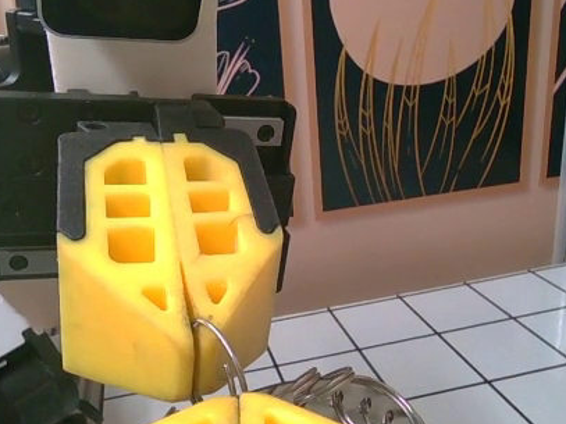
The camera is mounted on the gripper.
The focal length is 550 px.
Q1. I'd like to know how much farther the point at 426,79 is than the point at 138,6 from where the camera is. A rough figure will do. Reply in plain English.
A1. It's 25 inches farther away.

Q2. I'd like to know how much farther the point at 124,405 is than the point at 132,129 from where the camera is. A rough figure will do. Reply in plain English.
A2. It's 17 inches farther away.

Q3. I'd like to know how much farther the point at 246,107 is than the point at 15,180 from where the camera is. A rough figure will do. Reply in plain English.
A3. It's 1 inch farther away.

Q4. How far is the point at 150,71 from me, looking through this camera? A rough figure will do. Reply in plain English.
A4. I'd say 6 inches.

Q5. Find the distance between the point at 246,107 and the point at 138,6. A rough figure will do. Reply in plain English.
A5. ~2 inches

